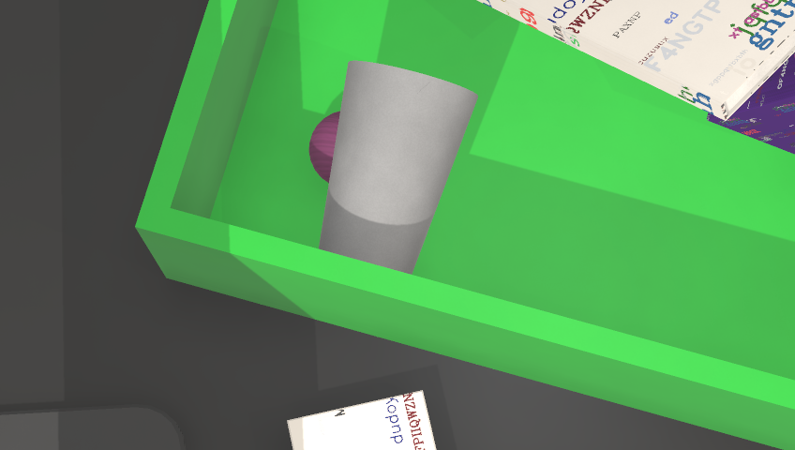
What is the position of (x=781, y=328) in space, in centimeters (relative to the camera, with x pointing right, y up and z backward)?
(21.1, -5.7, -93.8)

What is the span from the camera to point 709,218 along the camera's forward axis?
0.953m

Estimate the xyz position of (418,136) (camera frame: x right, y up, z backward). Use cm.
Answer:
(1.1, 4.5, -86.3)

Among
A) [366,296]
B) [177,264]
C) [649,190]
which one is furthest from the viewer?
[649,190]

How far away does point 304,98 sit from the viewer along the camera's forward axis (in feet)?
3.178

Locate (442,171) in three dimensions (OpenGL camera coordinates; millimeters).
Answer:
(23, 28, -878)

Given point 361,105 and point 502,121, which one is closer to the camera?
point 361,105

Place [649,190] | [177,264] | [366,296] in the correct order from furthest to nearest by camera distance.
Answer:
[649,190] → [177,264] → [366,296]

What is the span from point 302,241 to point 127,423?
0.138 metres

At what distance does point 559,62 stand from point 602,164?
6.5cm

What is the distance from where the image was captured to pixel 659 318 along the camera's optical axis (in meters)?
0.939

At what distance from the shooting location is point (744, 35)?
811mm

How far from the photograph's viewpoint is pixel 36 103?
97.0 centimetres

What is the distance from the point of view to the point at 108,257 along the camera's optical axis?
0.949 m

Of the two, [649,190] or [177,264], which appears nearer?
[177,264]

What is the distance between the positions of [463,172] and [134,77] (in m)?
0.196

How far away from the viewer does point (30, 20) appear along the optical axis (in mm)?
982

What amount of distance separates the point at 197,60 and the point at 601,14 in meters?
0.204

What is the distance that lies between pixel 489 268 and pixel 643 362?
0.152 m

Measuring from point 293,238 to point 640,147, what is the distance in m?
0.202

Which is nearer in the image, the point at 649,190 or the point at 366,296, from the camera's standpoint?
the point at 366,296

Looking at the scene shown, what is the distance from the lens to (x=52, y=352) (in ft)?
3.072

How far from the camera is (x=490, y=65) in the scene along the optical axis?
97.4 cm
